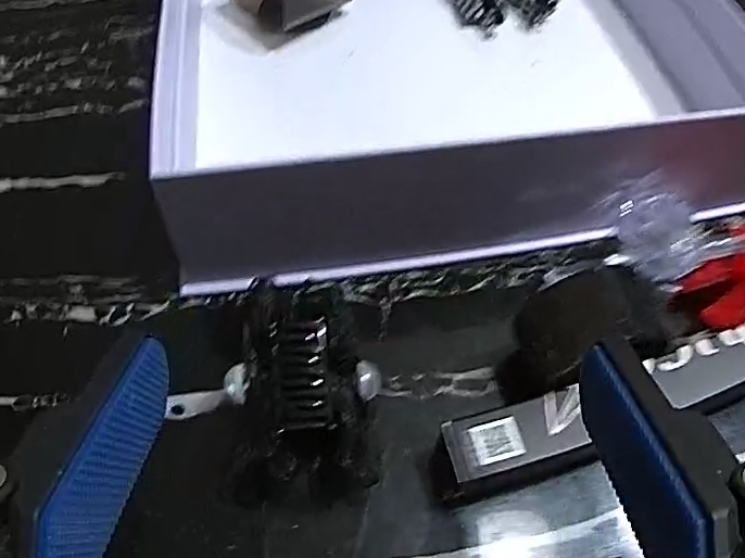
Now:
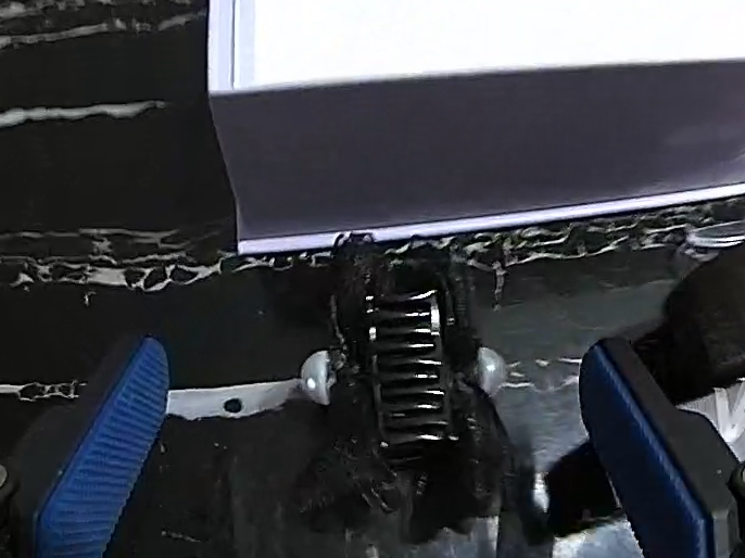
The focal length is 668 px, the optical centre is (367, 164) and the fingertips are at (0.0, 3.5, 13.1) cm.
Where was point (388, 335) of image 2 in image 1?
[287, 351]
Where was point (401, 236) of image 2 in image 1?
[305, 280]
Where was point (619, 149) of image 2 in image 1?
[489, 206]
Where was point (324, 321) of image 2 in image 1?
[240, 344]
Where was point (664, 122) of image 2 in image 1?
[524, 183]
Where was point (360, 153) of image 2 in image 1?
[268, 218]
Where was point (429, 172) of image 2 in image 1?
[335, 230]
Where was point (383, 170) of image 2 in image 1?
[298, 230]
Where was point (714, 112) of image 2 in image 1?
[567, 173]
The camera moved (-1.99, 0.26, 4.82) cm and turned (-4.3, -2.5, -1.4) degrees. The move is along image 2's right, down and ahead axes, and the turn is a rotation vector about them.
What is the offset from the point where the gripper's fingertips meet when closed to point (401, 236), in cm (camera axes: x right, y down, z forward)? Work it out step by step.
Same point in image 1: (305, 280)
Lens distortion: small
Corrected for the turn = (305, 280) rotated by (4.3, 2.5, 1.4) degrees = (333, 227)
Parallax in x = 333 − 401 = -68 px
Pixels from centre = 333 − 367 = -34 px
Depth = (focal length × move right − pixels from centre × move ahead) ÷ parallax = (668 × (-1.99) − (-34) × 4.82) ÷ (-68) = (-1329.32 − (-163.88)) ÷ (-68) = -1165.44 ÷ (-68) = 17.1 cm
Right of the camera = (x − centre x) × depth ÷ focal length = (401 − 367) × 17.1 ÷ 668 = 0.9 cm
Down from the camera = (y − centre y) × depth ÷ focal length = (236 − 164) × 17.1 ÷ 668 = 1.8 cm
From the fingertips = (right, down, depth) − fingertips = (0.9, 1.8, 17.1) − (0.0, 3.5, 13.1) = (0.9, -1.7, 4.0) cm
Between the fingers? no
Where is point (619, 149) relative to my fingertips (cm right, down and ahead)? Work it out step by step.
Same point in image 1: (489, 206)
Lens distortion: too large to triangulate
Estimated depth ≈ 15.9 cm
Right of the camera ≈ 6.3 cm
Down from the camera ≈ -0.4 cm
From the fingertips = (right, down, depth) − fingertips = (6.3, -0.4, 15.9) − (0.0, 3.5, 13.1) = (6.3, -3.9, 2.8) cm
Between the fingers? no
